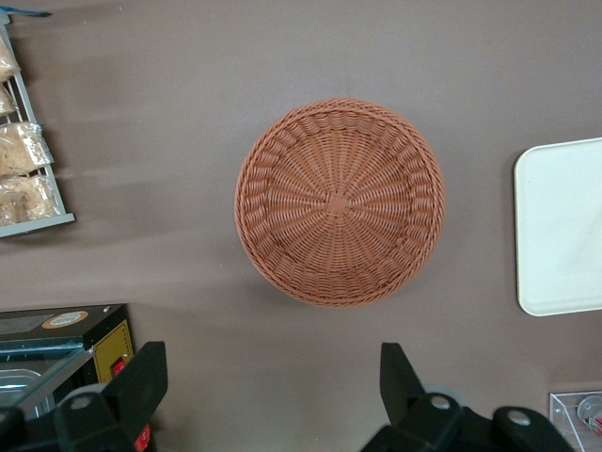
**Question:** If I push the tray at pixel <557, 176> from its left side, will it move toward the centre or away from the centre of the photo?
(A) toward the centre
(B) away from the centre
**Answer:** B

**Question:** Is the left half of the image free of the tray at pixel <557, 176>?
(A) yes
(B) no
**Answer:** A

